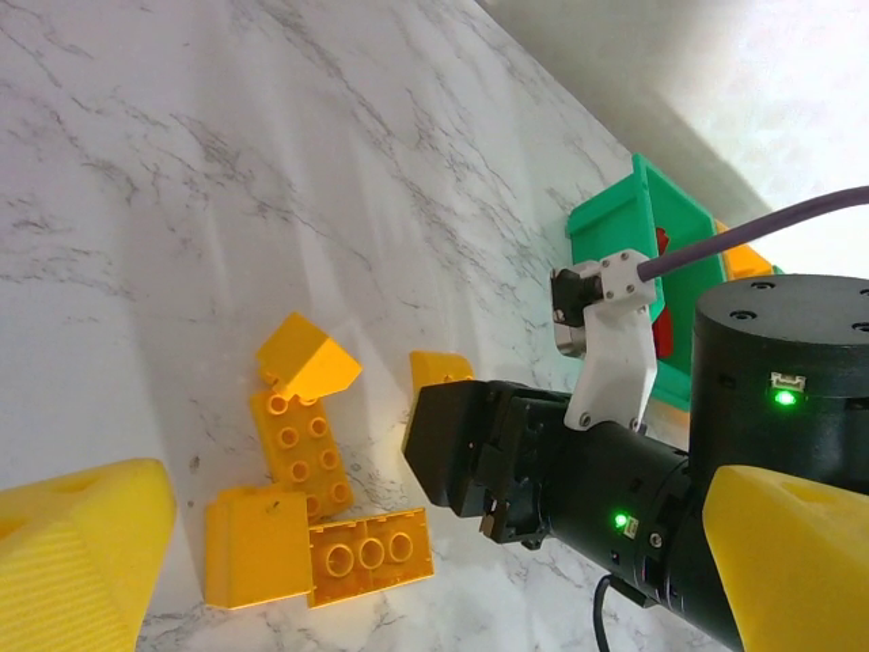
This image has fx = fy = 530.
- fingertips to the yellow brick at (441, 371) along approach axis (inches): 7.2
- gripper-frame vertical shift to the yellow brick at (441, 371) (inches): down by 3.9
